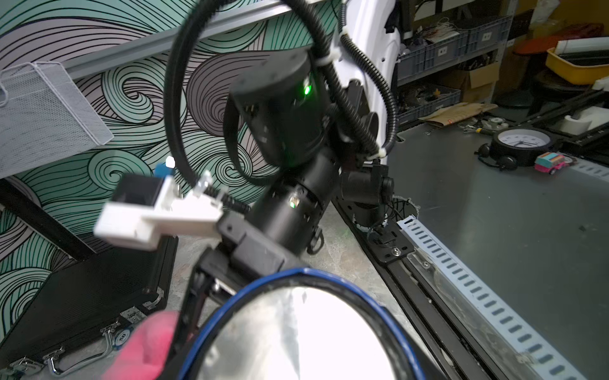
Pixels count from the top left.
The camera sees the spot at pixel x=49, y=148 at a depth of 42.3 centimeters.
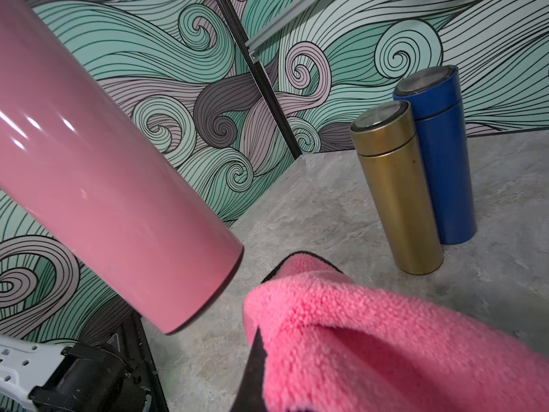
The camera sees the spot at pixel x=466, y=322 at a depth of 6.8 centimeters.
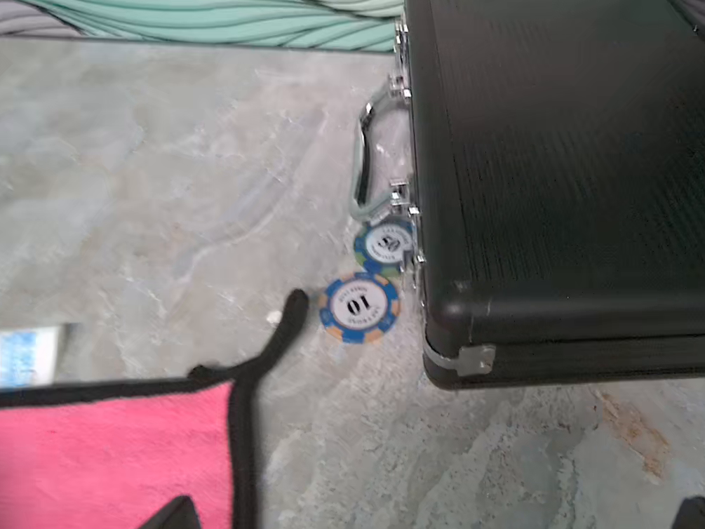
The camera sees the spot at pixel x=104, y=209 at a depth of 30.3 centimeters.
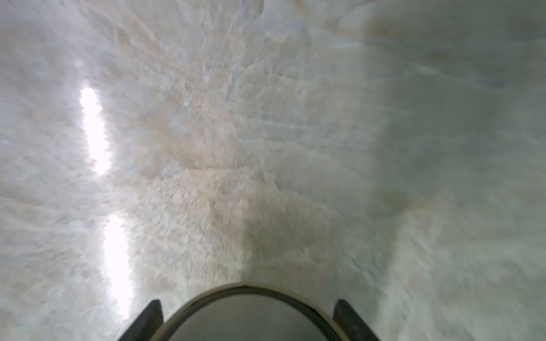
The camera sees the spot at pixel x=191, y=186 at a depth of 11.6 centimeters.
